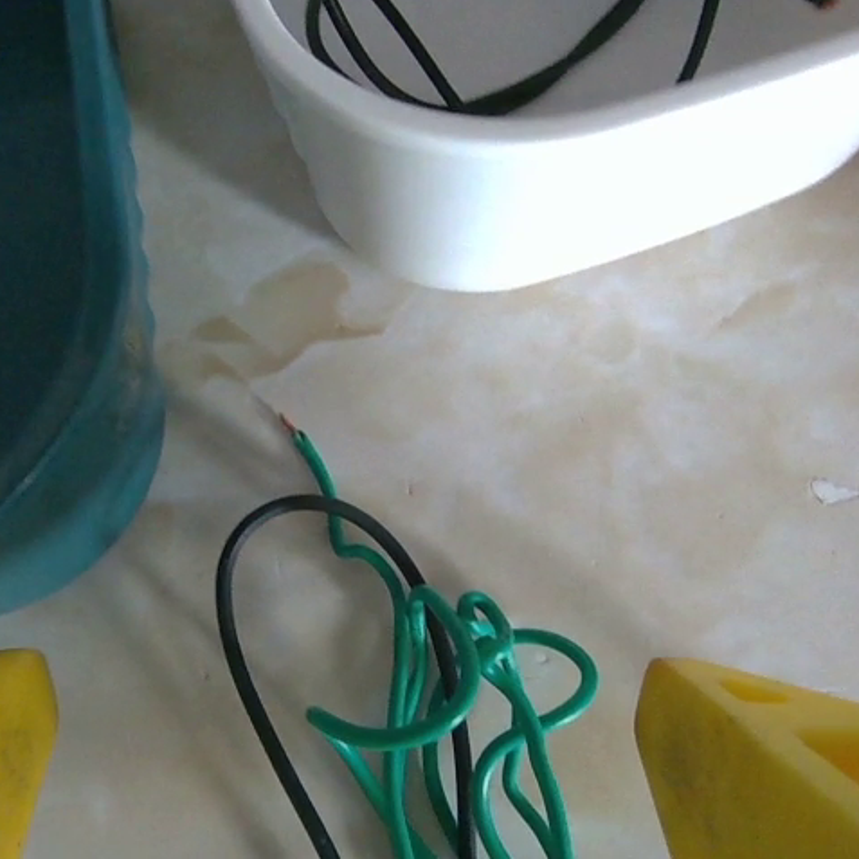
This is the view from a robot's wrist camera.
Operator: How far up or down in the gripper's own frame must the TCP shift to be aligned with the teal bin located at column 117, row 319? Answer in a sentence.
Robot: The up/down offset of the teal bin located at column 117, row 319 from the tool axis, in the gripper's frame, is 4.2 cm up.
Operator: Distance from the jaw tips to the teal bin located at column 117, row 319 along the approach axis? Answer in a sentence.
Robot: The remaining forward travel before the fingers are even with the teal bin located at column 117, row 319 is 2.8 cm.
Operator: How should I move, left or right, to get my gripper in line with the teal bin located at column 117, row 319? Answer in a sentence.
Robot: The teal bin located at column 117, row 319 is positioned to the gripper's left.
